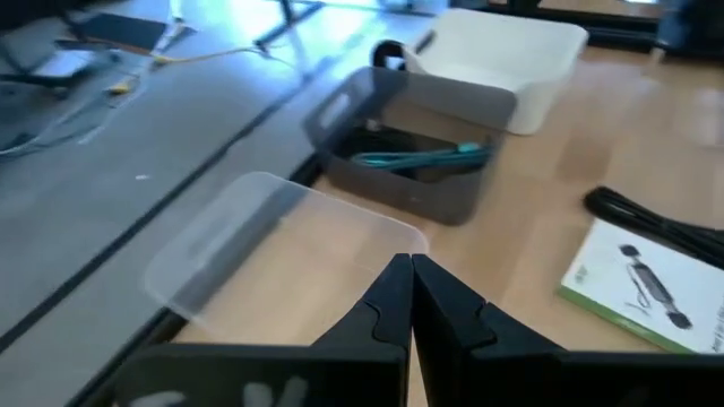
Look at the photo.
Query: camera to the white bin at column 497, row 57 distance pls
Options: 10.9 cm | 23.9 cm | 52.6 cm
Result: 52.6 cm
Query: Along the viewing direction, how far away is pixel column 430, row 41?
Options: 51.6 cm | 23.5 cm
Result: 51.6 cm
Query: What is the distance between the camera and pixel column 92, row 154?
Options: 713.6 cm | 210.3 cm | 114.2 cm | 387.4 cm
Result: 210.3 cm
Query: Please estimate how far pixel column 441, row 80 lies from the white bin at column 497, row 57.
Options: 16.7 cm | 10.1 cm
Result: 16.7 cm
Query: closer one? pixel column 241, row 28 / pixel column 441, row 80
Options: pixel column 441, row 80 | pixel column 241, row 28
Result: pixel column 441, row 80
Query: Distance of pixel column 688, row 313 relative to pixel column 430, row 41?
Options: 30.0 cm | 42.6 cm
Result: 42.6 cm
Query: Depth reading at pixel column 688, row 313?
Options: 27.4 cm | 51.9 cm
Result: 27.4 cm
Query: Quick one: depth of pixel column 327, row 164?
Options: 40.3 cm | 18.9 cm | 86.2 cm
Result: 40.3 cm
